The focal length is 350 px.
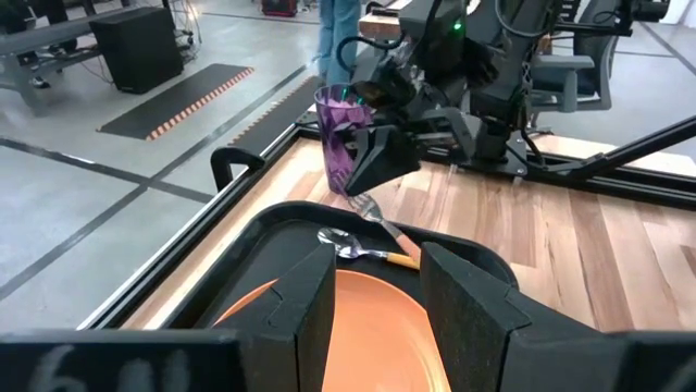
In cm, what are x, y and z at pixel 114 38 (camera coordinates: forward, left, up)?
(277.8, 187.9, 127.9)

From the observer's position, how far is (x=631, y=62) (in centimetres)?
356.1

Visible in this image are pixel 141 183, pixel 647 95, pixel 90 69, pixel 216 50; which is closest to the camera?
pixel 141 183

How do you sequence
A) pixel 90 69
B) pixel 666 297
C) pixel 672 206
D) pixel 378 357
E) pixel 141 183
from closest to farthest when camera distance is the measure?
pixel 378 357, pixel 666 297, pixel 672 206, pixel 141 183, pixel 90 69

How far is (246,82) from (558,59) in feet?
8.36

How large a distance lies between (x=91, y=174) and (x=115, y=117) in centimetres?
81.1

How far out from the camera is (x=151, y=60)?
3057 mm

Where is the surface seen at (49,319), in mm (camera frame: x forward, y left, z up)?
(1346, 1162, -465)

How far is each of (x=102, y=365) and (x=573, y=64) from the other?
80.22 inches

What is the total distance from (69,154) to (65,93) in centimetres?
115.5

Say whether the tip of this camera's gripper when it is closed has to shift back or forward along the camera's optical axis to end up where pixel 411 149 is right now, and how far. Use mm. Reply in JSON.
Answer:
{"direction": "forward", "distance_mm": 258}

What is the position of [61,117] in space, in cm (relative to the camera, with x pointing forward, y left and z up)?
(270.2, 224.2, 63.7)

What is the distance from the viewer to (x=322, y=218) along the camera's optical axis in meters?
0.52

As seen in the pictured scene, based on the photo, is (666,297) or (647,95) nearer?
(666,297)

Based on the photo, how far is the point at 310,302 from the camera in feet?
0.22

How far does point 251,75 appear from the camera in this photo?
3360mm

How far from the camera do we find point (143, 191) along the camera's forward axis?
1986 millimetres

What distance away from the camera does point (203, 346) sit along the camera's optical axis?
0.115 feet

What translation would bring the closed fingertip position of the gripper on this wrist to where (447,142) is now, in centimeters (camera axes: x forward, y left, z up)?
(23.4, -8.5, 7.5)

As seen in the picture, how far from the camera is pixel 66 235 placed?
170.4 cm

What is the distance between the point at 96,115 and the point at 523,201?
10.478ft

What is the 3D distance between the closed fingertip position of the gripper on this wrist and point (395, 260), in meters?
0.35

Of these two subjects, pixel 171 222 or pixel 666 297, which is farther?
pixel 171 222

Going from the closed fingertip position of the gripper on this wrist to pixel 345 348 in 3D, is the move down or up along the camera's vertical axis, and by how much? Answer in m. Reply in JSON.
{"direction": "down", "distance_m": 0.137}

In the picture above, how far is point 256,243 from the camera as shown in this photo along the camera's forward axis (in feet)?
1.60

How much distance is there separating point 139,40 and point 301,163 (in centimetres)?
307.5

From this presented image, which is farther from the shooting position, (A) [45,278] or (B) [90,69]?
(B) [90,69]
